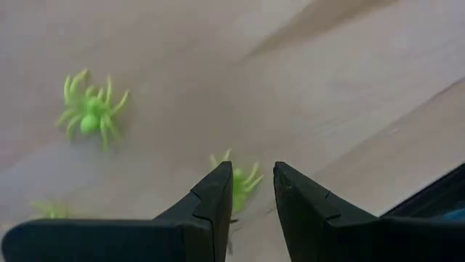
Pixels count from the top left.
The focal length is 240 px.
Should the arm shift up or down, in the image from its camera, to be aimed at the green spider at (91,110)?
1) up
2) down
1
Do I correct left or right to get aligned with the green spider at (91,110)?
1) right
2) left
2
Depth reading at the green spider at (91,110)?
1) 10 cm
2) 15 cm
1
